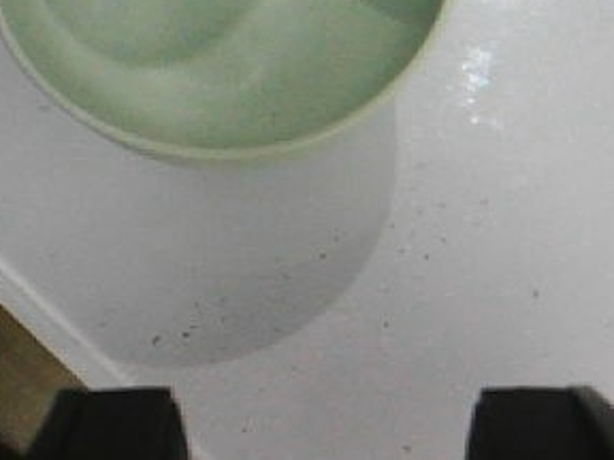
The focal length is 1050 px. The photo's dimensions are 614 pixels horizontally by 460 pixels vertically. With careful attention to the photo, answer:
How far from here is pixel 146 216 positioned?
1.086 feet

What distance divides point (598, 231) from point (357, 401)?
93 mm

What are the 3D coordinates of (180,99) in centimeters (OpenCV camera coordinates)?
(-4.0, -4.2, 33.3)

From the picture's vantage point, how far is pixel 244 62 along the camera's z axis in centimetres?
33.8

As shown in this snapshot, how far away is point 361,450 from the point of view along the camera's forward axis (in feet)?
1.02

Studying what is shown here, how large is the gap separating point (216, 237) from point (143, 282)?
26mm

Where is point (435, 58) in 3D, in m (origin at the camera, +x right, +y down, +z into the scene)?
(0.043, -0.057, 0.349)

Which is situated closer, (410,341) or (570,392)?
(570,392)

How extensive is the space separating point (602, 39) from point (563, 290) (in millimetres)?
89

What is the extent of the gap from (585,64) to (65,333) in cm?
18.9

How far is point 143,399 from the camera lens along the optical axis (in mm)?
109

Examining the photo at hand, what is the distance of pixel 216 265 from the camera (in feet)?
1.07

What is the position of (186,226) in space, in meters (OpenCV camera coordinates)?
(-0.038, -0.001, 0.330)

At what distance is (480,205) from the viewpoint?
1.094 feet

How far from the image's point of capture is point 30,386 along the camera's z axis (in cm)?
100.8

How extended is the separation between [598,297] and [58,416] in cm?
24.6

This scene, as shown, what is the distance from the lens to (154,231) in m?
0.33

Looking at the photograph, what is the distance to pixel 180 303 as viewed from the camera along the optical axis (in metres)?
0.32

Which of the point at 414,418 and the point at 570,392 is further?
the point at 414,418

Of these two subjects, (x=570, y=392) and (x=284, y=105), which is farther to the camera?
(x=284, y=105)

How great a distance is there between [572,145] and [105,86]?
0.492ft

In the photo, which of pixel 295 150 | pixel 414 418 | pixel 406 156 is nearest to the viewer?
pixel 295 150

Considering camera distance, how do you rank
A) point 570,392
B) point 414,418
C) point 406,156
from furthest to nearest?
1. point 406,156
2. point 414,418
3. point 570,392
